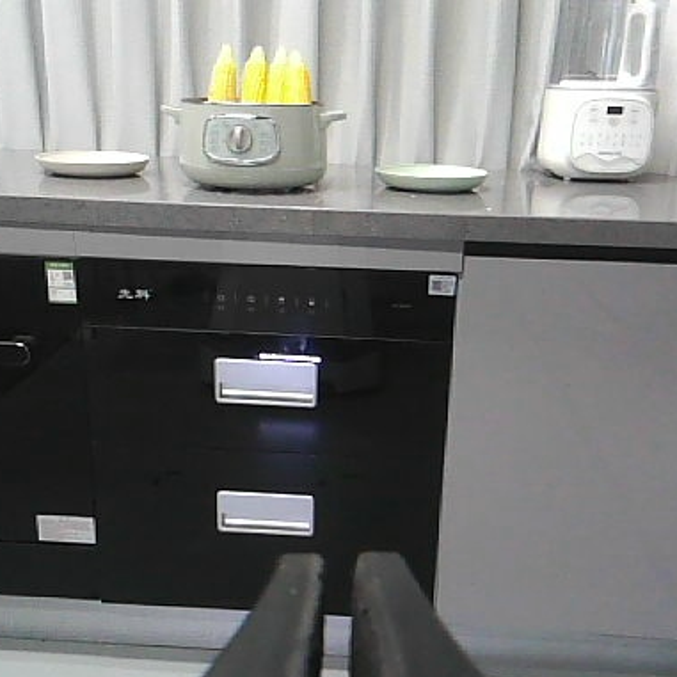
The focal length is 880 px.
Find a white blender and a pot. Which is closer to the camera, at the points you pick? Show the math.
White blender: at (597, 114), depth ≈ 161.5 cm
Pot: at (238, 146), depth ≈ 135.3 cm
Depths: 135.3 < 161.5
Closer: pot
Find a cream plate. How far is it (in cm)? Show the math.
Position in the image: (411, 176)
Edges: (377, 174), (483, 181)
Size in the image = √((483 − 377)² + (181 − 174)²) = 106 px
Real size ≈ 18.0 cm
Distance = focal length × real size / size in the image = 880 × 18.0 / 106 = 149.4 cm
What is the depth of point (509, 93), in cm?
180.7
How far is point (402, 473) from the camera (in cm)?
145.5
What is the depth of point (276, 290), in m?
1.350
